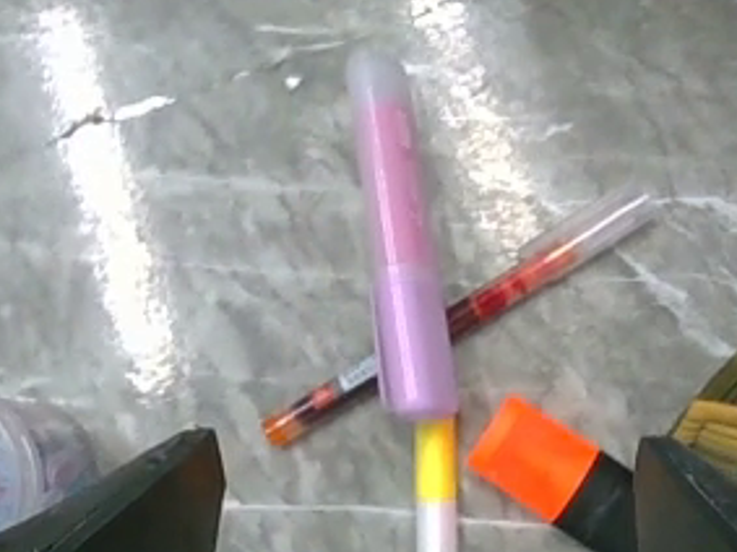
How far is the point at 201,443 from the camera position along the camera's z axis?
149mm

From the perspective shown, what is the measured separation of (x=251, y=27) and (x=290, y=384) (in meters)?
0.121

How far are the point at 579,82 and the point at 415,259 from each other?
0.086 metres

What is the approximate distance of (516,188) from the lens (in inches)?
13.12

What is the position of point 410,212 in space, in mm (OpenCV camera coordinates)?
(13, -19, 314)

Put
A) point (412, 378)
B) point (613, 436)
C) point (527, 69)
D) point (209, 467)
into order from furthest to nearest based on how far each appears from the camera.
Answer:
point (527, 69)
point (613, 436)
point (412, 378)
point (209, 467)

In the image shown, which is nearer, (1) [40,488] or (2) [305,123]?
(1) [40,488]

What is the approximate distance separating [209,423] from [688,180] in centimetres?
17.3

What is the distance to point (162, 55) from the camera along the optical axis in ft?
1.167

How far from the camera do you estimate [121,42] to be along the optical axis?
1.176 feet

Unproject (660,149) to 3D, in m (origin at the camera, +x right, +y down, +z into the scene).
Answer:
(0.095, -0.041, 0.330)

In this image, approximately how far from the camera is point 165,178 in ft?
1.143

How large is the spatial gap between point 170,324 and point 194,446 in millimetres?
203

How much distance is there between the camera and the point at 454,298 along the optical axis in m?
0.329

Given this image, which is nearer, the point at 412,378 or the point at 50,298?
the point at 412,378

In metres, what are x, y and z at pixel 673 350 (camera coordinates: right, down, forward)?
(0.097, 0.024, 0.318)

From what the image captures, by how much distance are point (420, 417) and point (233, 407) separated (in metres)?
0.068

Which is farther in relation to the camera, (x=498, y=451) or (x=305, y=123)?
(x=305, y=123)

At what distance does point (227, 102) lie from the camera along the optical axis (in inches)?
13.79

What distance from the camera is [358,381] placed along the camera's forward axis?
1.053 feet

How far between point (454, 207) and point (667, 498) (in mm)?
217

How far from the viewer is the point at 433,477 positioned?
31.2 centimetres

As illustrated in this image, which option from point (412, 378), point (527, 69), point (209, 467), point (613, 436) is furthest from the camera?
point (527, 69)
